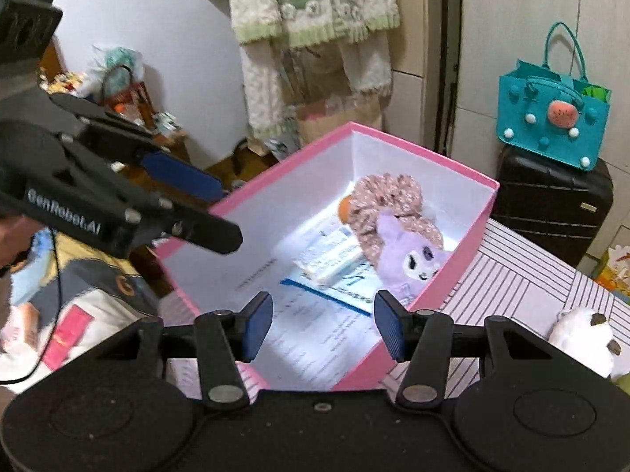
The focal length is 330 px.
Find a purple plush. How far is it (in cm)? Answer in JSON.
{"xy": [409, 261], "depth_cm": 29.5}
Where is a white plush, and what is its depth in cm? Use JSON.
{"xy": [585, 342], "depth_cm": 21.0}
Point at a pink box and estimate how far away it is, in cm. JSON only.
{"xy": [318, 344], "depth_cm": 30.4}
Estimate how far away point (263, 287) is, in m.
0.357
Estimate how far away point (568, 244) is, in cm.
73.0
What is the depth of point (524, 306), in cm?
30.8
